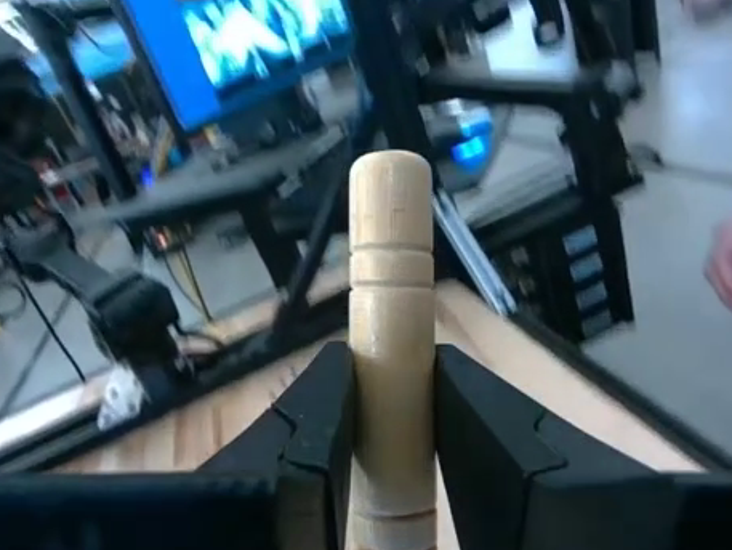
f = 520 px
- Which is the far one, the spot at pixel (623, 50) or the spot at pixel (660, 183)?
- the spot at pixel (660, 183)
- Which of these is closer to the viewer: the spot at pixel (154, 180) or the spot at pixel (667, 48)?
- the spot at pixel (154, 180)
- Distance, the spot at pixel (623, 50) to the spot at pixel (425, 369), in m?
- approximately 0.64 m
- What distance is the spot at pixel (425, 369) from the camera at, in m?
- approximately 0.10 m
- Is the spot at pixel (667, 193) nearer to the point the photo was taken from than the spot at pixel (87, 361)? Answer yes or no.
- yes
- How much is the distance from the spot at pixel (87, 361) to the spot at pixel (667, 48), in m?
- approximately 4.74 m
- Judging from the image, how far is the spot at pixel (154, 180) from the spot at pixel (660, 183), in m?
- approximately 2.22 m
